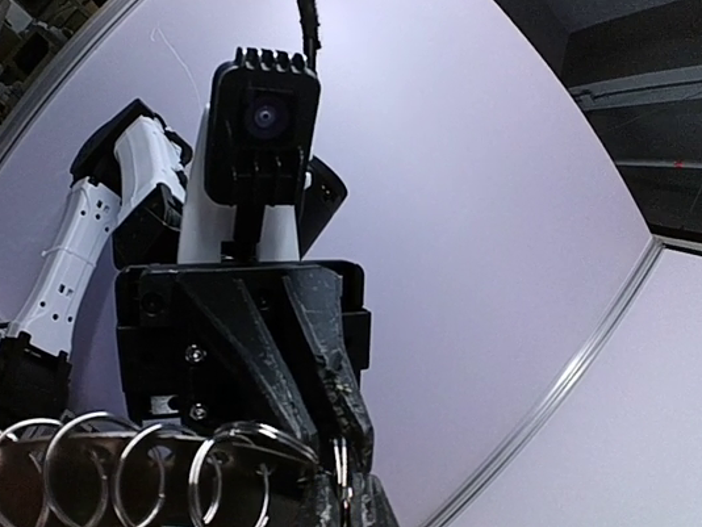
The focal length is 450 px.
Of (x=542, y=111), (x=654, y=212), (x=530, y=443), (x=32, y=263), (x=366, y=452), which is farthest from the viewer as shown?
(x=654, y=212)

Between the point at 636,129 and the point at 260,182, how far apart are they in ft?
11.05

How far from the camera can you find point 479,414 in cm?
79.4

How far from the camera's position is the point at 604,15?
7.846 ft

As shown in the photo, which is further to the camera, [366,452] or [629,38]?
[629,38]

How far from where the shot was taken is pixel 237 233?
166 millimetres

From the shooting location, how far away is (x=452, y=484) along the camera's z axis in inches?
32.07

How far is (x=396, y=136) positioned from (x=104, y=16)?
460 millimetres

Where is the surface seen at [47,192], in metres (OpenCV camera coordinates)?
(-0.425, -0.098, 0.522)

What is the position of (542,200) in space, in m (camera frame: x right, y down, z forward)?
(0.340, -0.110, 0.739)

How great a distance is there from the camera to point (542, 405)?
827 mm

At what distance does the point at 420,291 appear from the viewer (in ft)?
2.31

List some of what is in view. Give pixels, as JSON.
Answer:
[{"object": "end ring", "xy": [339, 467]}]

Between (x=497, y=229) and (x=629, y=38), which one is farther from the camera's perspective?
(x=629, y=38)

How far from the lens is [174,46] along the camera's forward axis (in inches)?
21.01

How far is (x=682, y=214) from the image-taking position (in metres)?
2.57

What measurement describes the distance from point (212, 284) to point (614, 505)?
762 millimetres

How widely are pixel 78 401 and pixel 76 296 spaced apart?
0.31m
